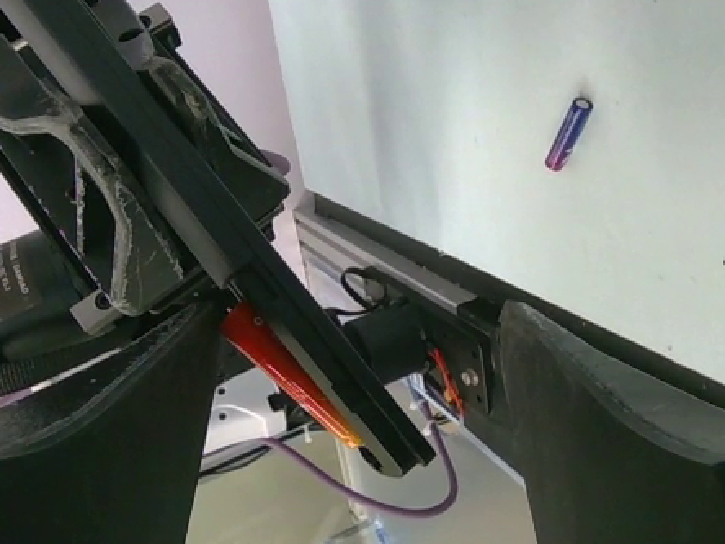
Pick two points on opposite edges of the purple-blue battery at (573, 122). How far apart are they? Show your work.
Real size ≈ 4.2 cm
Opposite edges: (553, 168), (585, 98)
Size in pixels = √((585 − 553)² + (168 − 98)²) = 77 px
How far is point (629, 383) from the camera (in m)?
0.095
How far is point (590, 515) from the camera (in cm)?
9.2
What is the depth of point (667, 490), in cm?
6.8
